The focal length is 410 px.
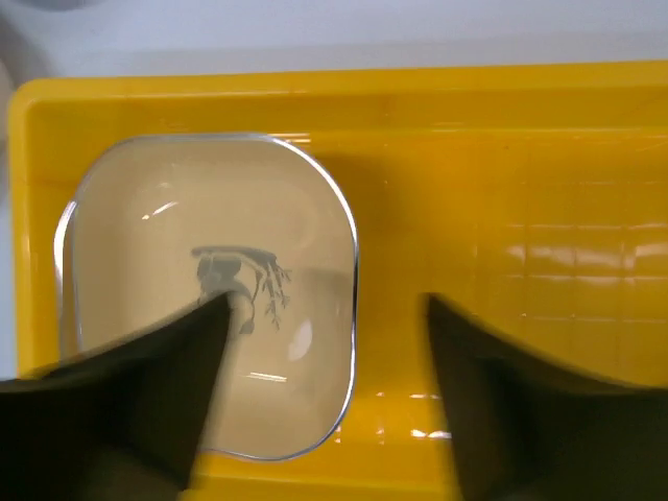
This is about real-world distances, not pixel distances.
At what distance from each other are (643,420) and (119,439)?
0.245ft

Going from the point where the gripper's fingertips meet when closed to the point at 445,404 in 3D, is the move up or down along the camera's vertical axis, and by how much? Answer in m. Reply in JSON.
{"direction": "down", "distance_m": 0.021}

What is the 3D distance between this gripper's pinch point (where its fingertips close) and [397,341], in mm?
109

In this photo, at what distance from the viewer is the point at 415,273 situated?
242 mm

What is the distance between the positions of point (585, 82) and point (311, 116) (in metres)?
0.13

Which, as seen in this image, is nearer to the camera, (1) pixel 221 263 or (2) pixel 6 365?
(1) pixel 221 263

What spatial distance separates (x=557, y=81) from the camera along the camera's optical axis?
17.4 centimetres

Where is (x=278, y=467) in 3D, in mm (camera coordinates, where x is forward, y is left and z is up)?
(255, 41, -138)

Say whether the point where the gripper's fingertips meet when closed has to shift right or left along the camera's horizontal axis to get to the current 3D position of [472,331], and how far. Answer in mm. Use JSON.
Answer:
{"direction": "right", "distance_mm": 38}

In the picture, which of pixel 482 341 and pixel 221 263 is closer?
pixel 482 341

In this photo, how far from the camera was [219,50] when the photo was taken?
0.25m

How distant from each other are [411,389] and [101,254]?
0.19 m

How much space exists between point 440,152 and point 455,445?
0.18 metres

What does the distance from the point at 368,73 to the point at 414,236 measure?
0.10 m

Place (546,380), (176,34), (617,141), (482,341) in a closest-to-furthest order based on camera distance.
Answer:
(546,380)
(482,341)
(617,141)
(176,34)

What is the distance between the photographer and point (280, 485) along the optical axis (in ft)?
0.83

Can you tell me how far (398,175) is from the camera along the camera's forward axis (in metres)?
0.24

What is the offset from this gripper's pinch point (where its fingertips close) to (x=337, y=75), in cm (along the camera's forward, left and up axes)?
(3.4, -0.3, 9.6)

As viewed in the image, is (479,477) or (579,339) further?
(579,339)

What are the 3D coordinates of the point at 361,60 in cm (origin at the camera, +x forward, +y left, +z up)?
(24.0, -1.1, 11.0)

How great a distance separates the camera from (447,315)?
114 millimetres

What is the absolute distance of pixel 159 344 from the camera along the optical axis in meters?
0.09

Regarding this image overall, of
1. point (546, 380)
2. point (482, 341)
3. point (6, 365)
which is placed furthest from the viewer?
point (6, 365)

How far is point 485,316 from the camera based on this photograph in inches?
9.41

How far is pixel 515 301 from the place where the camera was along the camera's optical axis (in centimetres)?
23.7

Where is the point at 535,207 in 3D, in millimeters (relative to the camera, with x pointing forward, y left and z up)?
(233, -110, 23)

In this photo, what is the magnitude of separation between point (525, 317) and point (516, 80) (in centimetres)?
13.2
